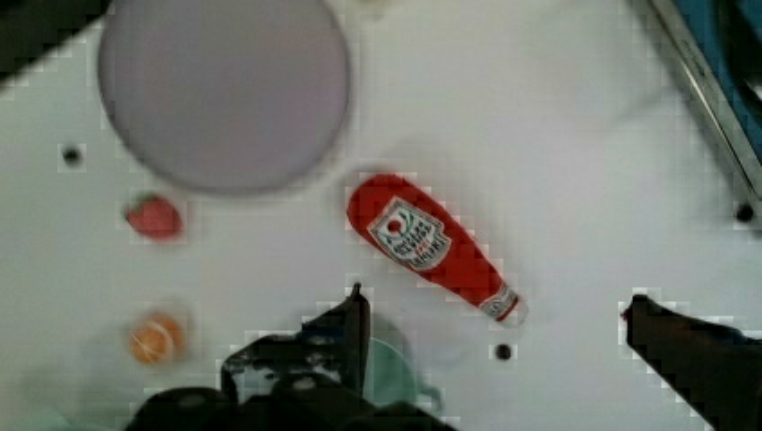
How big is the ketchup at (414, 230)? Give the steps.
True span ~ 18.8 cm
Opposite edges: (357, 188), (516, 306)
Span in the image = sqrt((516 - 357)**2 + (306 - 188)**2) = 198 px
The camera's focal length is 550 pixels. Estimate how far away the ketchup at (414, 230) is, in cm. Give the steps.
Depth = focal length * true span / span in the image = 550 * 18.8 / 198 = 52.2 cm
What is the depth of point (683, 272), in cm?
54.8
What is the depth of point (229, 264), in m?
0.549
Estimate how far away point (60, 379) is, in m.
0.540
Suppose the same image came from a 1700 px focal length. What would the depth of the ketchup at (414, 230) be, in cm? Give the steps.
Depth = focal length * true span / span in the image = 1700 * 18.8 / 198 = 161.4 cm
